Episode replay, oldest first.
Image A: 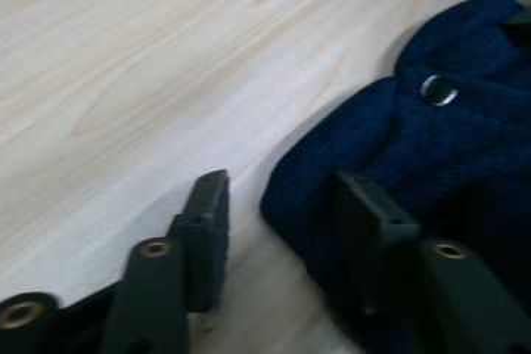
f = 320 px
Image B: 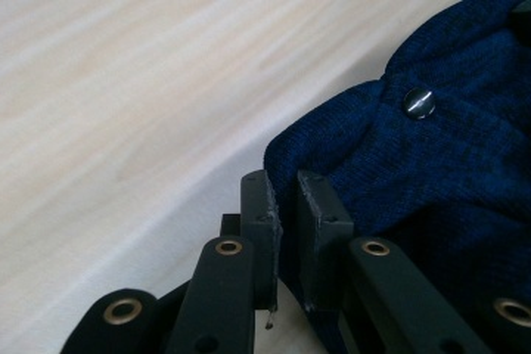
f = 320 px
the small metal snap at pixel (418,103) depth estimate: 11 cm
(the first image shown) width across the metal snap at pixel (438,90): 1 cm
